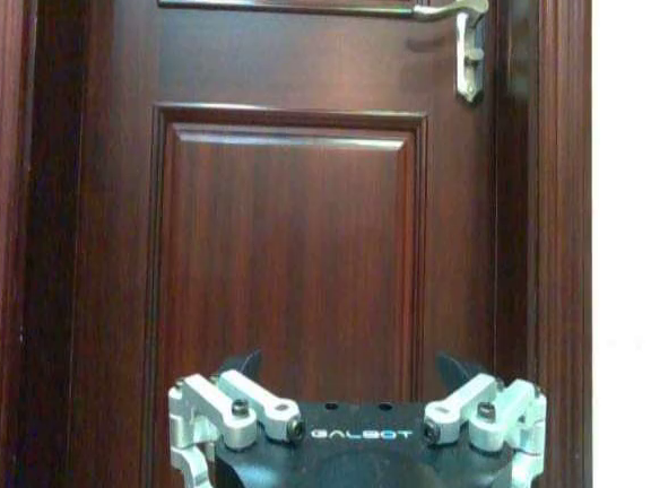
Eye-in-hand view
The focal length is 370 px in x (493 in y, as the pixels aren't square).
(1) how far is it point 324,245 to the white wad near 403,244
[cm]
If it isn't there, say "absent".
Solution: absent
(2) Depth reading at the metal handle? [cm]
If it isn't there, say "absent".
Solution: Approximately 60.1 centimetres
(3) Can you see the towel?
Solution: No
